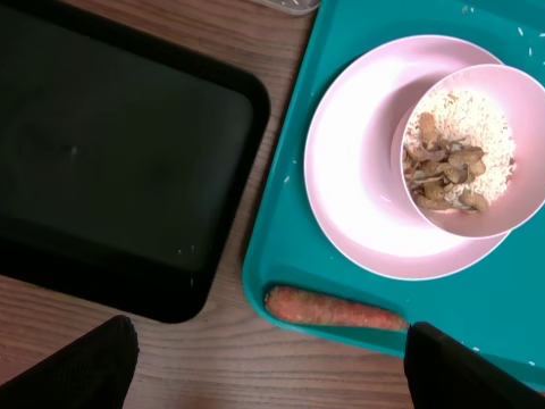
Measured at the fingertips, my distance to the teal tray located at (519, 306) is 328mm.
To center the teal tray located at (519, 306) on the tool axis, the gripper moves 222mm right and 153mm down.
